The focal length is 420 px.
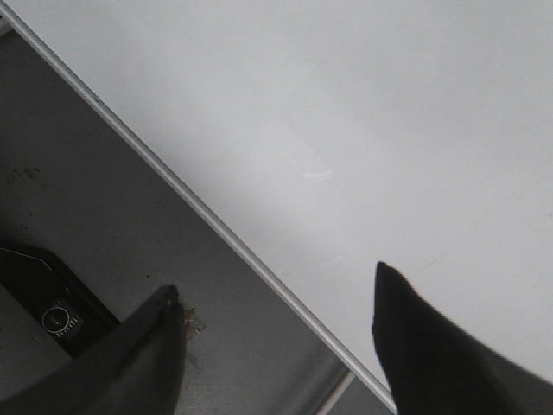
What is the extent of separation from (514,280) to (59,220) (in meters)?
1.058

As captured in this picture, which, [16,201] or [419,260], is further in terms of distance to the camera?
[16,201]

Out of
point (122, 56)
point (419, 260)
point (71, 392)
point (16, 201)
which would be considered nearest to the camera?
point (71, 392)

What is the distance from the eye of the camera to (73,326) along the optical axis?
0.877 m

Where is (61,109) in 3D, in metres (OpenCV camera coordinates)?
(-0.578, -0.240, 1.170)

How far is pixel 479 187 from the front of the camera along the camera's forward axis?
0.320 metres

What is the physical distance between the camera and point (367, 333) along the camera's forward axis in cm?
43.6

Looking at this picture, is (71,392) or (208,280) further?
(208,280)

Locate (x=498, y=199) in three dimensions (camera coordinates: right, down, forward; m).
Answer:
(0.166, 0.001, 0.317)

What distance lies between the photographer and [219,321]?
112.0 cm

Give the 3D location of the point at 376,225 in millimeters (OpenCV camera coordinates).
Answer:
(90, 24, 376)

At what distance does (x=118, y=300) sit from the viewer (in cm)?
107.8

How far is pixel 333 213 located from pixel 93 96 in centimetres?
29.4

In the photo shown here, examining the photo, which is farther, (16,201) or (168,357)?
(16,201)

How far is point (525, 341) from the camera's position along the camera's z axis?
1.163 ft

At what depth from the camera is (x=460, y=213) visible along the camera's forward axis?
335mm

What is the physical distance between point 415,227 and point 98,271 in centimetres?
93.1

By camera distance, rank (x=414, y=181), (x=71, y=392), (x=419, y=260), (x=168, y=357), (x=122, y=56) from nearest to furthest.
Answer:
(x=71, y=392), (x=168, y=357), (x=414, y=181), (x=419, y=260), (x=122, y=56)

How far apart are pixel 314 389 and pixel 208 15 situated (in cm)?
103.2

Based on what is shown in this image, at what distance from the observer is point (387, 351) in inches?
4.08

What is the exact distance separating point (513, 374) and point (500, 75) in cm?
26.5

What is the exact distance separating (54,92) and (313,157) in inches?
41.40

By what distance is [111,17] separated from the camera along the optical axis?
0.414 meters
